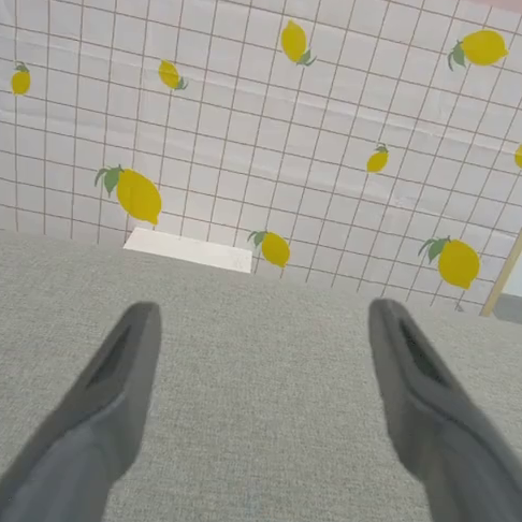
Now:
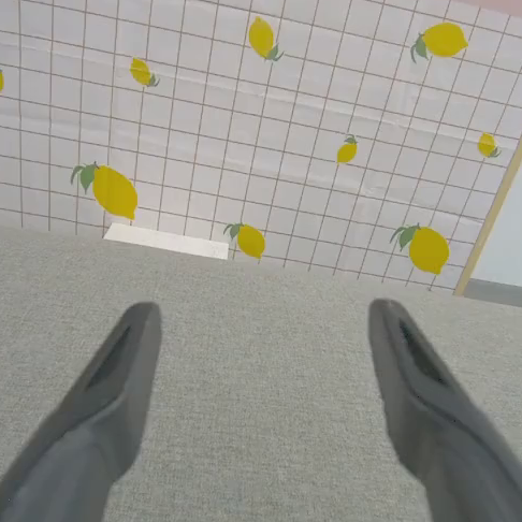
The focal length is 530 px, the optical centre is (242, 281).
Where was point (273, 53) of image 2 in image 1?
[305, 57]
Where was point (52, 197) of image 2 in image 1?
[75, 199]
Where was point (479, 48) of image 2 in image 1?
[520, 57]
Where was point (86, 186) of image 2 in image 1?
[110, 189]
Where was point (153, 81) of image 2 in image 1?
[181, 84]
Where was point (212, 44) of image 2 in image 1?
[242, 47]
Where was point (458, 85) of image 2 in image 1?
[496, 94]
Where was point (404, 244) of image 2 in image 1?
[433, 257]
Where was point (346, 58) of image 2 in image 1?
[380, 64]
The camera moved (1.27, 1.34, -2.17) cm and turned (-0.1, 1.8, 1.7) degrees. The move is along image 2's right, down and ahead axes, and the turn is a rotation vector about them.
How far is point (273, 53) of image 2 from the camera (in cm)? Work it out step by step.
Match in image 1: (305, 57)
Lens distortion: small
With the camera's turn undone = (305, 57) rotated by (0.1, -1.8, -1.7) degrees = (282, 55)
Parallax in x = 282 - 273 = 9 px, too small to triangulate
Depth by eye ~ 84.1 cm
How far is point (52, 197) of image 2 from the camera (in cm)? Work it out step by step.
Match in image 1: (75, 199)
Lens distortion: small
With the camera's turn undone = (75, 199) rotated by (0.1, -1.8, -1.7) degrees = (54, 202)
Parallax in y = 202 - 197 = 5 px, too small to triangulate
Depth by eye ~ 96.4 cm
